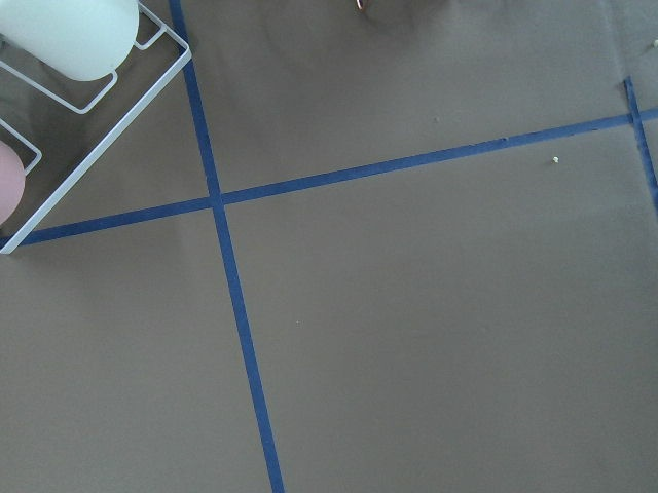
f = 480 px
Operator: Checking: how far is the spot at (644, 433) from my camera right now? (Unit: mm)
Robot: about 437 millimetres
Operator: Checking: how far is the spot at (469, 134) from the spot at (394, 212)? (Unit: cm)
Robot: about 10.1 centimetres
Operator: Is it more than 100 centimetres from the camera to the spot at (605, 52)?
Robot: no
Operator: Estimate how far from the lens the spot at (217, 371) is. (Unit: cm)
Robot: about 39.7 centimetres
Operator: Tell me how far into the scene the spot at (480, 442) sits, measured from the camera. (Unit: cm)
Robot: about 41.9 centimetres
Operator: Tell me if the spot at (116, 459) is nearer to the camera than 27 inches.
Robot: yes
